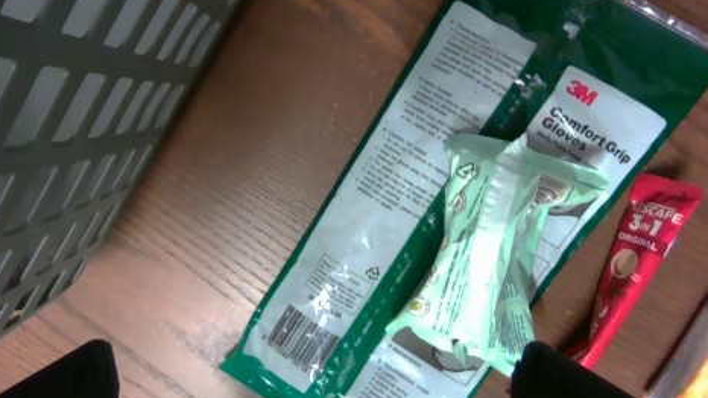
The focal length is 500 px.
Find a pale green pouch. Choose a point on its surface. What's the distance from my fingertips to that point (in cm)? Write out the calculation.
Where the fingertips would meet: pixel (304, 369), depth ≈ 9.5 cm
Pale green pouch: pixel (467, 315), depth ≈ 24.6 cm
Forward = object depth − fingertip depth = 24.6 − 9.5 = 15.1 cm
Right of the fingertips ≈ 8.0 cm
Down from the fingertips ≈ 2.6 cm
Total distance = √(forward² + right² + down²) = √(15.1² + 8.0² + 2.6²) = 17.3 cm
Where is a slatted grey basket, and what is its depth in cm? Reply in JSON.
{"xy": [22, 32], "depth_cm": 11.5}
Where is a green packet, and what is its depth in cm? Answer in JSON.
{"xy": [552, 60], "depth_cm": 26.1}
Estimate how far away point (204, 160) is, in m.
0.31
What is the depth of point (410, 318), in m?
0.26
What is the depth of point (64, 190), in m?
0.19
